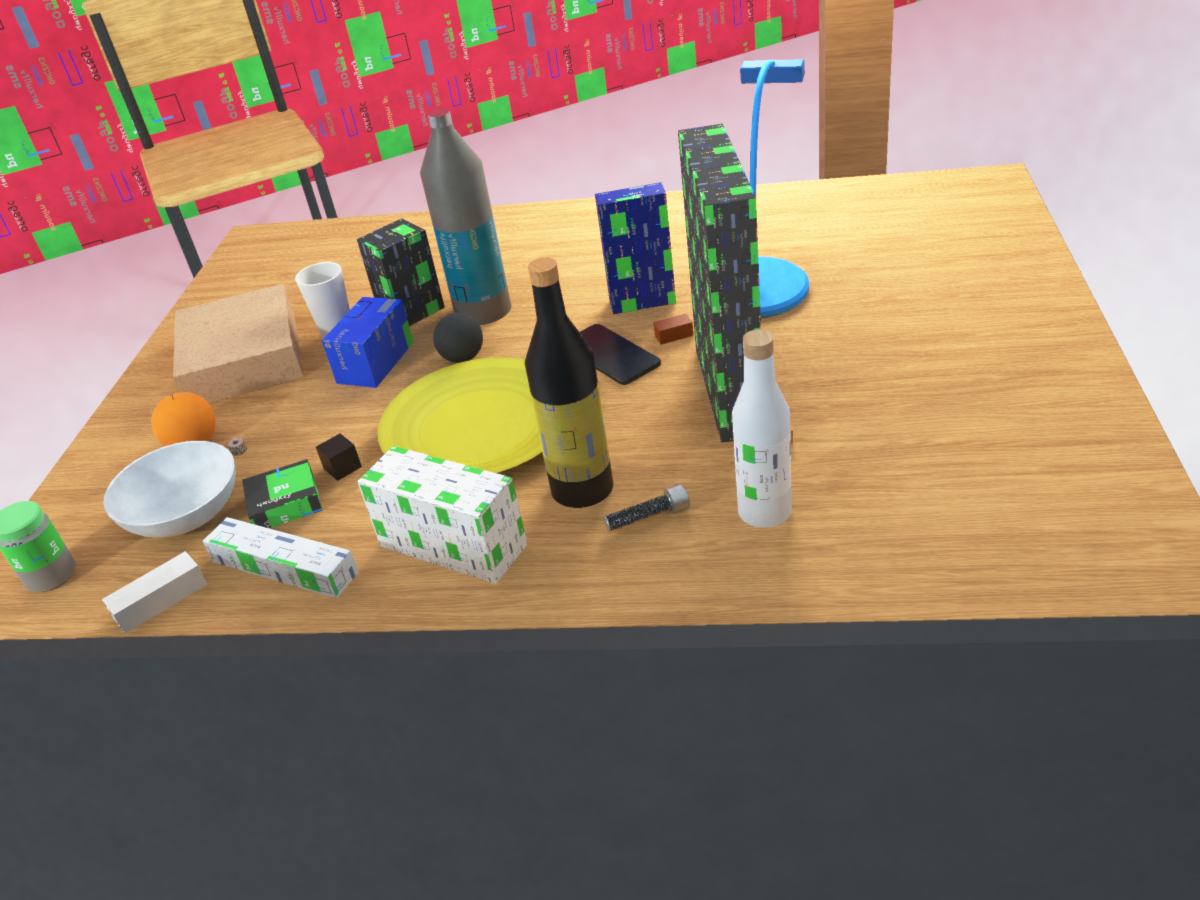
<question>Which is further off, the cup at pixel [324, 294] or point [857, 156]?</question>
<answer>point [857, 156]</answer>
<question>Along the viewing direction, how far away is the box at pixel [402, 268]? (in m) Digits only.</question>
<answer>1.57</answer>
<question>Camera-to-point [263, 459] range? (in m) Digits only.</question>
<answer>1.40</answer>
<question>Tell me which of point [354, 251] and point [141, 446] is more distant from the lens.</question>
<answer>point [354, 251]</answer>
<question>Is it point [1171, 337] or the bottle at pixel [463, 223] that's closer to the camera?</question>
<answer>bottle at pixel [463, 223]</answer>
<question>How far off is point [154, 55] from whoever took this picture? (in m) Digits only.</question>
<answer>2.84</answer>
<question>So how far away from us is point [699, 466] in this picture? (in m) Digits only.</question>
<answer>1.28</answer>
